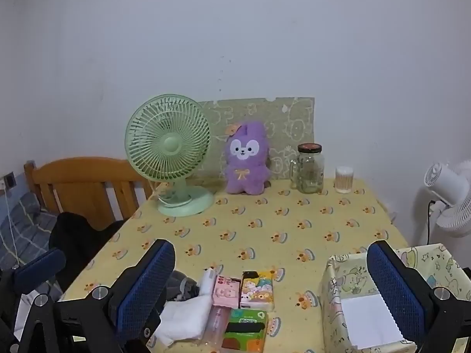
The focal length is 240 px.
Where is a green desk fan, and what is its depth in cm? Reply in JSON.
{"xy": [167, 132], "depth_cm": 50.5}
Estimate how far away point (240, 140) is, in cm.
72.9
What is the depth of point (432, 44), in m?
0.632
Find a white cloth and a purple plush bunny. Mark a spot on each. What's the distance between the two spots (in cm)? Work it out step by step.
White cloth: pixel (182, 319), depth ≈ 26.8 cm
Purple plush bunny: pixel (247, 172), depth ≈ 71.0 cm
Offset in the image plane ≈ 21.1 cm
Depth offset = 71.0 − 26.8 = 44.2 cm
Straight-line distance = √(offset in the image plane² + depth offset²) = √(21.1² + 44.2²) = 49.0 cm
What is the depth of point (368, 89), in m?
0.715
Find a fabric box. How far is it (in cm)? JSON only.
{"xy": [346, 277], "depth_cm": 31.3}
